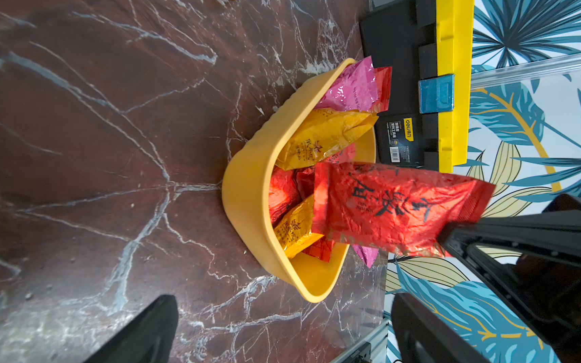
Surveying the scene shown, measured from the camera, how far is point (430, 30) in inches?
15.67

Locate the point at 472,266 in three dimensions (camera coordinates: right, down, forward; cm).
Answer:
(11.6, 5.0, 15.0)

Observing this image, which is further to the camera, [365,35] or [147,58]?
[365,35]

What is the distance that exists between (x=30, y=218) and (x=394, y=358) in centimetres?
88.9

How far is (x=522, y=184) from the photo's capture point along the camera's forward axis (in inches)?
24.96

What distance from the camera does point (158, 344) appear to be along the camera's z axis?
3.26 inches

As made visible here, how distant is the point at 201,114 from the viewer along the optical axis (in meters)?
0.182

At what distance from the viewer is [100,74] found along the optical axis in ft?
0.420

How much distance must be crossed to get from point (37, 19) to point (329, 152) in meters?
0.192

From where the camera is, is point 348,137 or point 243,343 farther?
point 243,343

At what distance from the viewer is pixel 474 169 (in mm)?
701

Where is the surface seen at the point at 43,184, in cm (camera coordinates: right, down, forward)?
(-12.6, 0.1, 11.2)

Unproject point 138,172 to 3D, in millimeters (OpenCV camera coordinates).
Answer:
(-100, -5, 147)

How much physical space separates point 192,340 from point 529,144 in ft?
2.949

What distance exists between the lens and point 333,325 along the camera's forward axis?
406 millimetres

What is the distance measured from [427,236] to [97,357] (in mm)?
165

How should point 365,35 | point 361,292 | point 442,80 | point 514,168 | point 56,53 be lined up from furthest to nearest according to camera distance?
1. point 514,168
2. point 361,292
3. point 365,35
4. point 442,80
5. point 56,53

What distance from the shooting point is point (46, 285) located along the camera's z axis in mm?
115

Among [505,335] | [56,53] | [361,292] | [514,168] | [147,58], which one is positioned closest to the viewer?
[56,53]

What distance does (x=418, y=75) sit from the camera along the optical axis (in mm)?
446

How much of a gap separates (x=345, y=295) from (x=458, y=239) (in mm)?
344

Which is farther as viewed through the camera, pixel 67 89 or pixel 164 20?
pixel 164 20

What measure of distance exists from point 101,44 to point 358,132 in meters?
0.198
